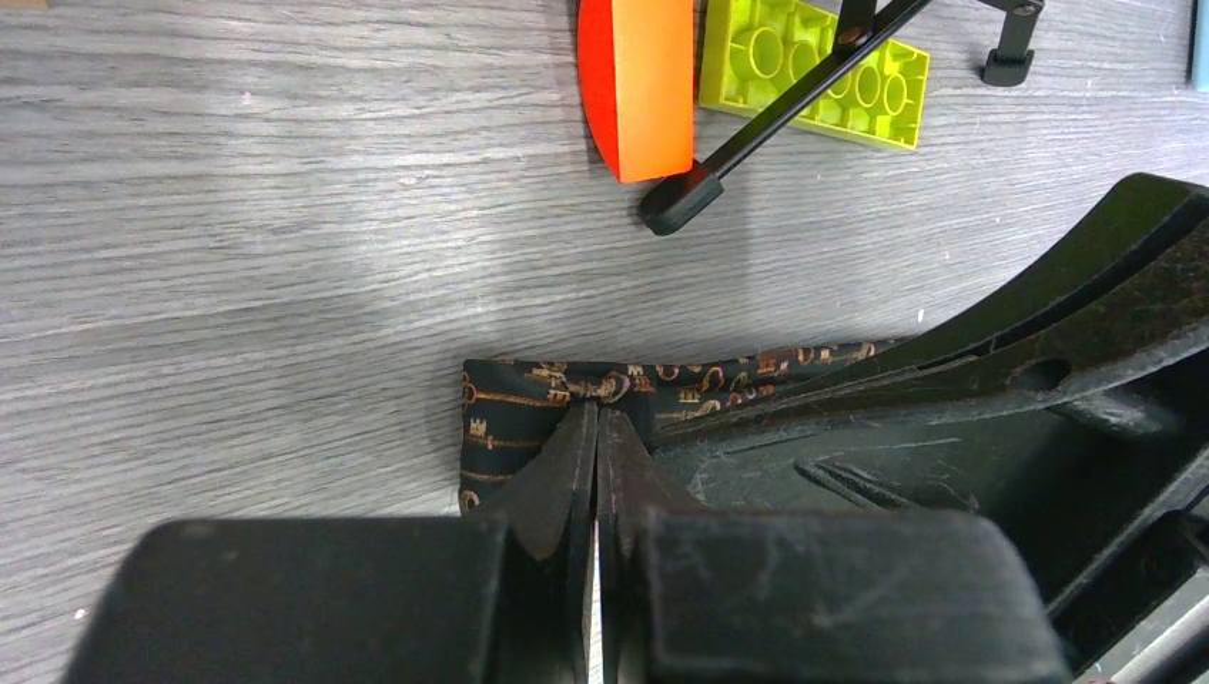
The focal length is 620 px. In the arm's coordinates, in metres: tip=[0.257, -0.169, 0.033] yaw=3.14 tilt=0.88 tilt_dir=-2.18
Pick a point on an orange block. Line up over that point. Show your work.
Orange block: pixel (638, 86)
Spot straight below the gripper: (547, 399)
Gap right in the picture ≈ 0.015 m
Gap up in the picture ≈ 0.079 m
Picture right, in the arm's axes = (cos(yaw), sin(yaw)) = (cos(3.14), sin(3.14)) = (-1.000, 0.002)
Picture up, in the arm's axes = (-sin(yaw), cos(yaw)) = (-0.002, -1.000)
Move = gap right × picture right + gap up × picture up = 0.015 × (-1.000, 0.002) + 0.079 × (-0.002, -1.000) = (-0.015, -0.079) m
Target = tip + move = (0.257, -0.169) + (-0.015, -0.079) = (0.242, -0.248) m
Length of the move = √((-0.015)² + (-0.079)²) = 0.080 m
Already lined up (within 0.02 m)? 0.080 ≥ 0.02, so no
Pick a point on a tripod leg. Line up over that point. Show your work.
Tripod leg: pixel (770, 128)
Spot straight below the gripper: (547, 399)
Gap right in the picture ≈ 0.050 m
Gap up in the picture ≈ 0.071 m
Picture right, in the arm's axes = (cos(yaw), sin(yaw)) = (cos(3.14), sin(3.14)) = (-1.000, 0.002)
Picture up, in the arm's axes = (-sin(yaw), cos(yaw)) = (-0.002, -1.000)
Move = gap right × picture right + gap up × picture up = 0.050 × (-1.000, 0.002) + 0.071 × (-0.002, -1.000) = (-0.050, -0.071) m
Target = tip + move = (0.257, -0.169) + (-0.050, -0.071) = (0.207, -0.240) m
Length of the move = √((-0.050)² + (-0.071)²) = 0.087 m
Already lined up (within 0.02 m)? 0.087 ≥ 0.02, so no
